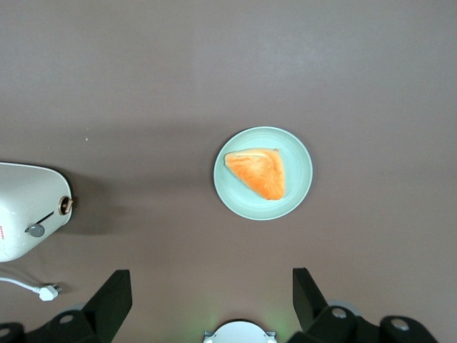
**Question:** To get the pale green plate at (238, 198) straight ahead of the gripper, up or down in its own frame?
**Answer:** down

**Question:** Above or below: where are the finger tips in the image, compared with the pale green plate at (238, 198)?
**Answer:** below

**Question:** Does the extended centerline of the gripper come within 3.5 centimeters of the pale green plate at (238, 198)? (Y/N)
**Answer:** N

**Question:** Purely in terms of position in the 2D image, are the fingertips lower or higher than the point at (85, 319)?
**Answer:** higher

